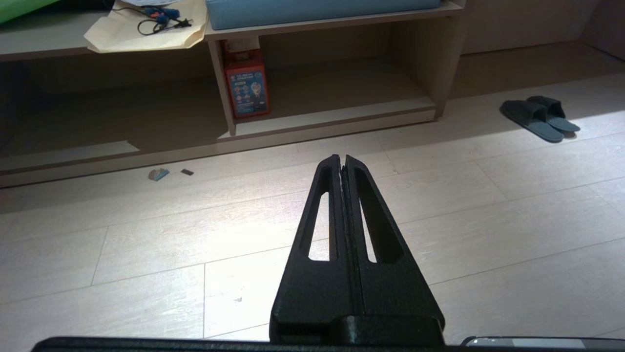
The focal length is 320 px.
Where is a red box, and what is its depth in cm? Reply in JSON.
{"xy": [244, 72], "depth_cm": 108.4}
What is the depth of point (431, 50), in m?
1.205
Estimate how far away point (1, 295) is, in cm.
79.2
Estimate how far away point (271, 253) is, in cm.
86.4
